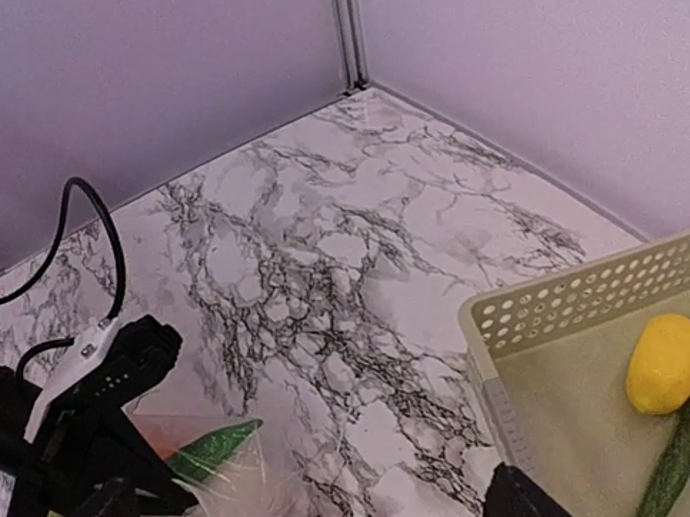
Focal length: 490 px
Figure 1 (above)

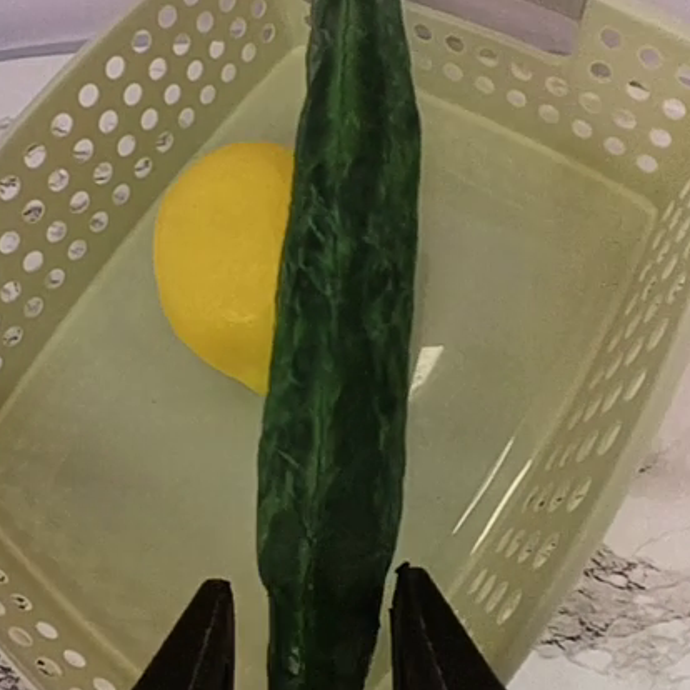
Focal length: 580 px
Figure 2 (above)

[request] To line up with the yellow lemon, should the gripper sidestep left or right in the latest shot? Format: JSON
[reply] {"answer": "left"}
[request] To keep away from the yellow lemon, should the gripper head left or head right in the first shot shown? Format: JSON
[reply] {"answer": "left"}
